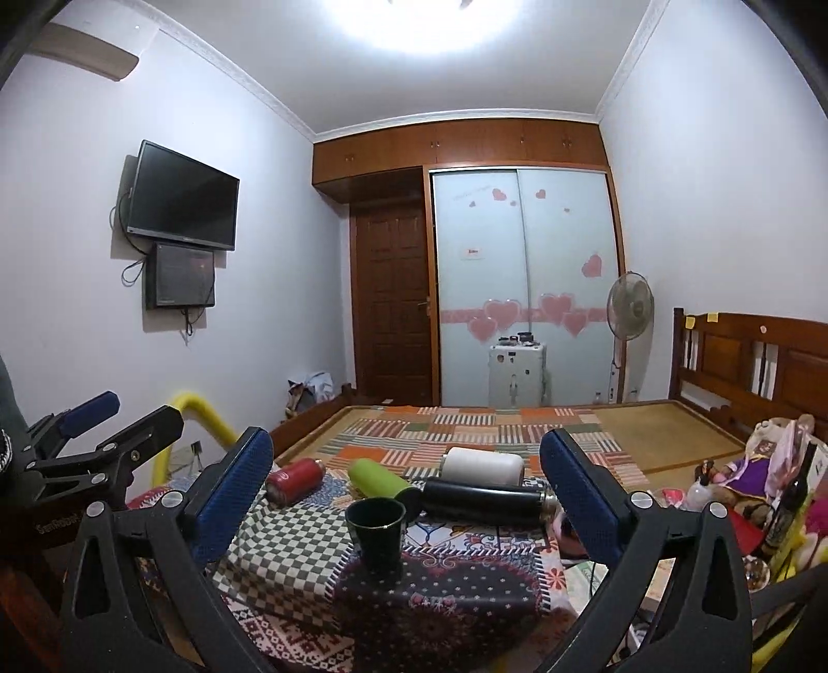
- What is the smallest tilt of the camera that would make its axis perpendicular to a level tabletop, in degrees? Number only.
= 86
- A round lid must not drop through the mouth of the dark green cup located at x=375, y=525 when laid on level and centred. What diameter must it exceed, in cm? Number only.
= 7
